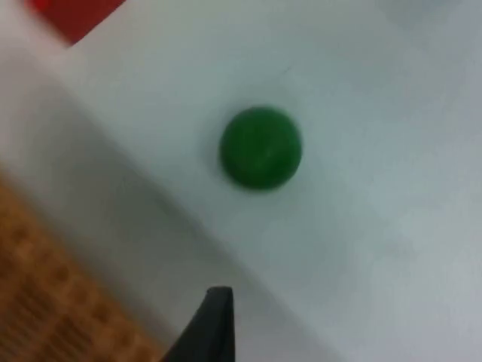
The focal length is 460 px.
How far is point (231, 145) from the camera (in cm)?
24.4
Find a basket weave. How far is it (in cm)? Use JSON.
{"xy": [44, 302], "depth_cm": 24.9}
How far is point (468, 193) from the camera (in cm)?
24.0
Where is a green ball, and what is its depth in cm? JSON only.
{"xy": [261, 148], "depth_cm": 24.1}
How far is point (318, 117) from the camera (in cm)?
24.7
